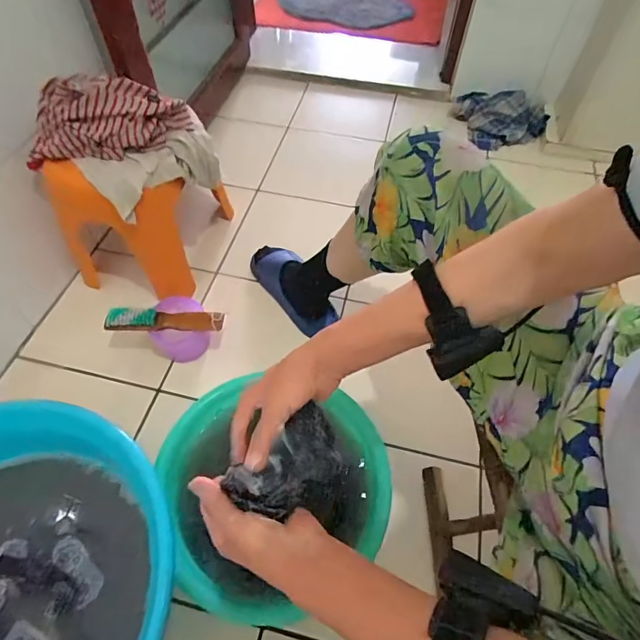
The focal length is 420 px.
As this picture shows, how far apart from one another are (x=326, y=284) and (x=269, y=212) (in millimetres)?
434

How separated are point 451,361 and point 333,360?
11.9 cm

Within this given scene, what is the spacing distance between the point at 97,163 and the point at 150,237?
5.73 inches

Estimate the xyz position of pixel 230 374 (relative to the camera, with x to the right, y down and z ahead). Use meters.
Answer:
(-0.188, 0.114, 0.887)

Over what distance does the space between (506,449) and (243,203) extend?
0.91 meters

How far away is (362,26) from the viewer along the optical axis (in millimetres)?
1506

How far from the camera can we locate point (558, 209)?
0.31 m

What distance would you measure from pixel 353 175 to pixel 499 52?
62.6 cm

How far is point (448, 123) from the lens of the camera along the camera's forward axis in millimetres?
1244

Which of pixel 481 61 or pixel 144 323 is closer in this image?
pixel 144 323

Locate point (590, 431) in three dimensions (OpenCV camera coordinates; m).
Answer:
(0.213, 0.088, 0.333)

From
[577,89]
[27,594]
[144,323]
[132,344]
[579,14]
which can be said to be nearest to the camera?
[27,594]

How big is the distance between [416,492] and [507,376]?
1.212 ft

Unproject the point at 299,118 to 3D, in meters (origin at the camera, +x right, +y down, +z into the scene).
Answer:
(-0.057, -0.574, 1.207)

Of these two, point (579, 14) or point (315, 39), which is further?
point (315, 39)

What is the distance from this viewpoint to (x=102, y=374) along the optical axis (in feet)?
2.71

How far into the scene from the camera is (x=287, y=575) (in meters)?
0.33

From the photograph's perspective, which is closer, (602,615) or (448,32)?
(602,615)

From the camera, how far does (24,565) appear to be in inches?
22.50

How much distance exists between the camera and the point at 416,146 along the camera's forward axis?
49.8 cm

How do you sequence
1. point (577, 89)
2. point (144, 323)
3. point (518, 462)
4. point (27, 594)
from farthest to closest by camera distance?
point (577, 89) > point (144, 323) > point (27, 594) > point (518, 462)

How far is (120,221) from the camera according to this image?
744mm

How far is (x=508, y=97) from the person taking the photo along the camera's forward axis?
1.18 meters
